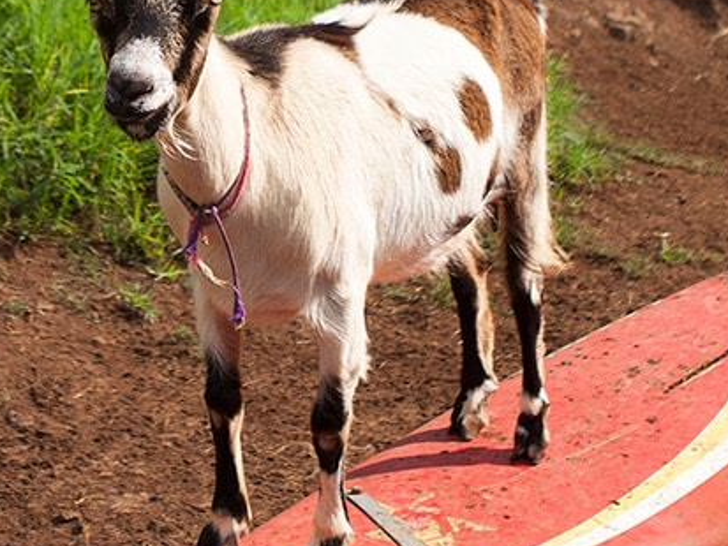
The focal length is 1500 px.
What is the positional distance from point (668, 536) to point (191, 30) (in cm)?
172

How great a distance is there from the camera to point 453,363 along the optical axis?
19.0ft

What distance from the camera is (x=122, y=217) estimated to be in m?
6.12

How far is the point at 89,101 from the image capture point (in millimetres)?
6212

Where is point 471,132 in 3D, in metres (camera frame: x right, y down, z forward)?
(0.29, -0.38, 4.07)

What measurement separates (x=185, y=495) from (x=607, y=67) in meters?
4.66

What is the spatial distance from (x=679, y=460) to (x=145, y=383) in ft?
6.92

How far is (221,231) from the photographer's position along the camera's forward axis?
11.4ft

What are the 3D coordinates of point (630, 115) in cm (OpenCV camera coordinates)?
(142, -85, 820)

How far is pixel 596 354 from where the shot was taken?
501 centimetres

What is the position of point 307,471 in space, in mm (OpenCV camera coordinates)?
(-189, 657, 5000)

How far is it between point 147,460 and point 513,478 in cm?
137

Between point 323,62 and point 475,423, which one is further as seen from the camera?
point 475,423

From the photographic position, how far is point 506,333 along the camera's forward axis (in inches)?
245

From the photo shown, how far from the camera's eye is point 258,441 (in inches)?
204

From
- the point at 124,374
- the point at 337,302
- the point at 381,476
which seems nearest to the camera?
the point at 337,302

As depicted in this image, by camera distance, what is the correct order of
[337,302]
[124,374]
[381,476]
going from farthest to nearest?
1. [124,374]
2. [381,476]
3. [337,302]

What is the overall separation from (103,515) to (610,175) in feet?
11.9

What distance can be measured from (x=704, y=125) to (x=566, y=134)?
3.62 ft

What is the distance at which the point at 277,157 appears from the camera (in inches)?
137

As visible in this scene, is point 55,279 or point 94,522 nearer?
point 94,522

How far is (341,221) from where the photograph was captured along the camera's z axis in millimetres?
3593

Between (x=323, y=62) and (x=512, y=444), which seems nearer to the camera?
(x=323, y=62)
